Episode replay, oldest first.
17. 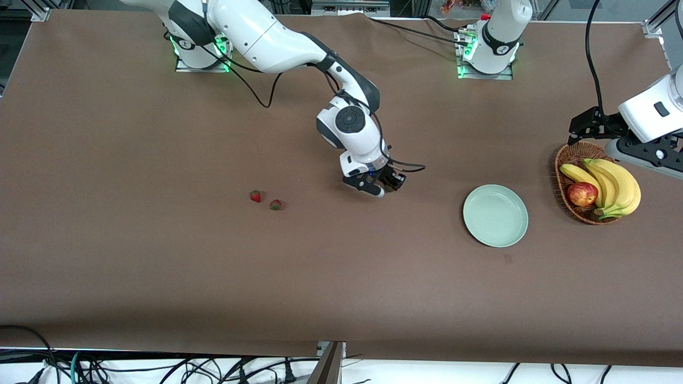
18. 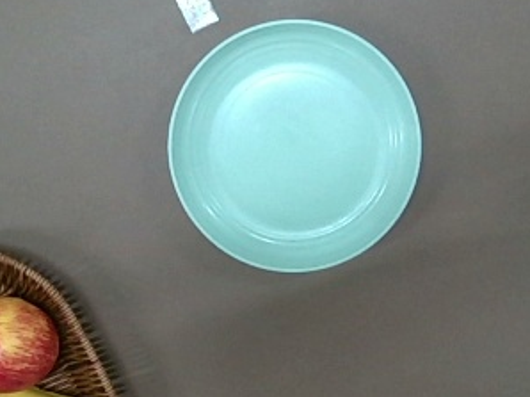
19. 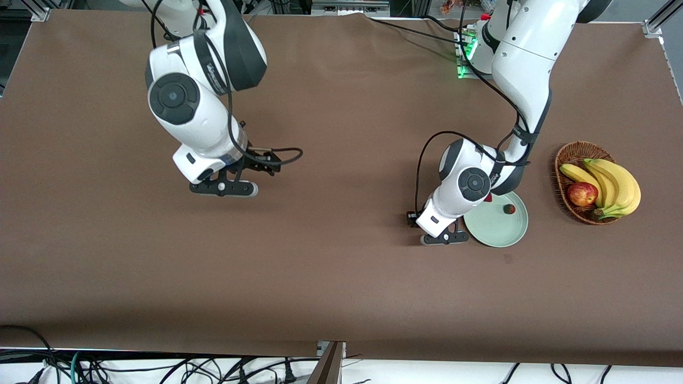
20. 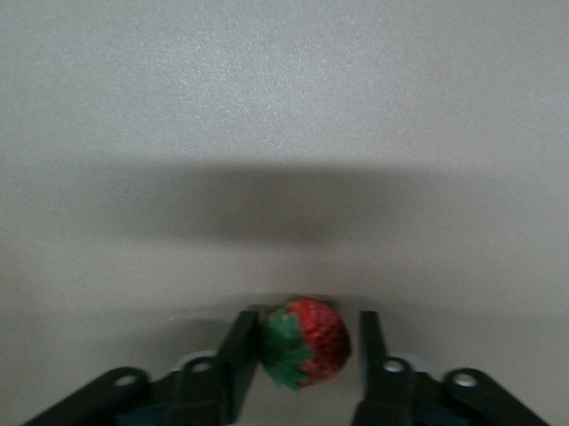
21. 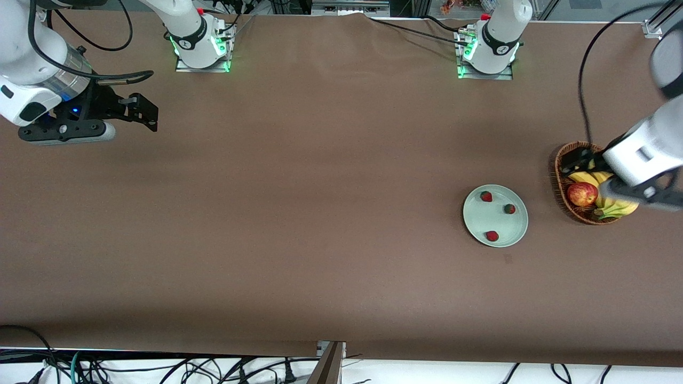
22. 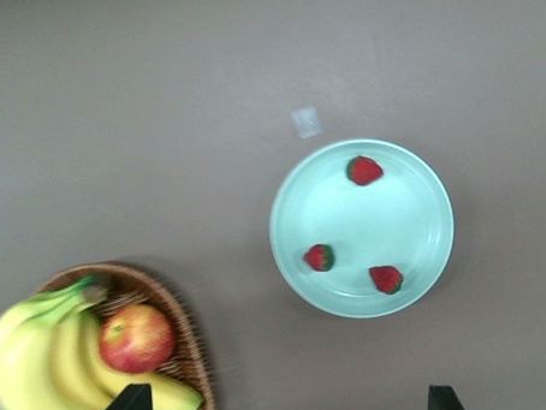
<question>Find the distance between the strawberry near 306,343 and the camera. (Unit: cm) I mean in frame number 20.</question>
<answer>13.6</answer>
